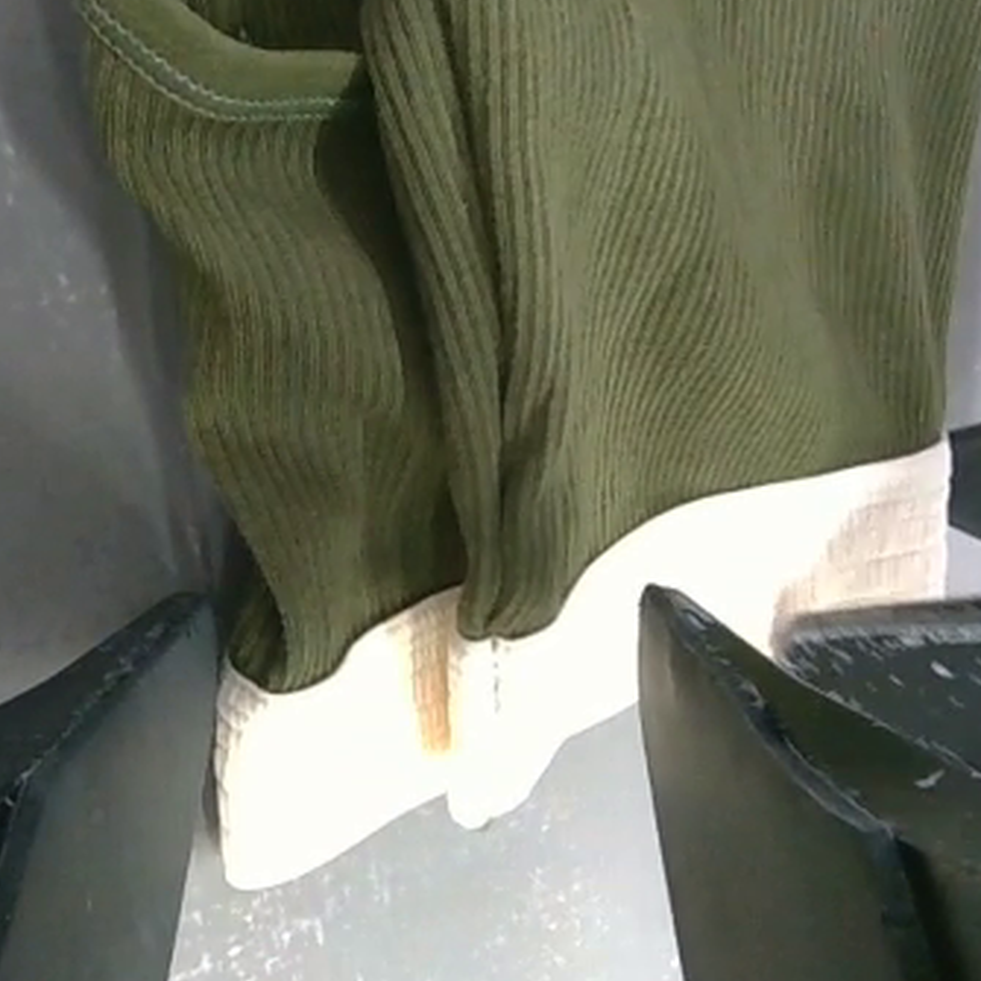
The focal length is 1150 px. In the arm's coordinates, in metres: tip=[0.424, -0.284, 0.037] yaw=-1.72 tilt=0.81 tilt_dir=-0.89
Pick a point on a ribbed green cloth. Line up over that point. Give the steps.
Ribbed green cloth: pixel (537, 101)
Where the gripper would land: (420, 617)
Offset right in the image ~ 0.004 m
Offset up in the image ~ 0.064 m
Image right, in the arm's axes = (cos(yaw), sin(yaw)) = (cos(-1.72), sin(-1.72)) = (-0.149, -0.989)
Image up, in the arm's axes = (-sin(yaw), cos(yaw)) = (0.989, -0.149)
Move = offset right * image right + offset up * image up = 0.004 * (-0.149, -0.989) + 0.064 * (0.989, -0.149) = (0.063, -0.013) m
Goal = tip + move = (0.424, -0.284) + (0.063, -0.013) = (0.487, -0.297) m
Distance to move = sqrt(0.063**2 + (-0.013)**2) = 0.064 m
Lined up already (within 0.02 m)? 0.064 >= 0.02, so no
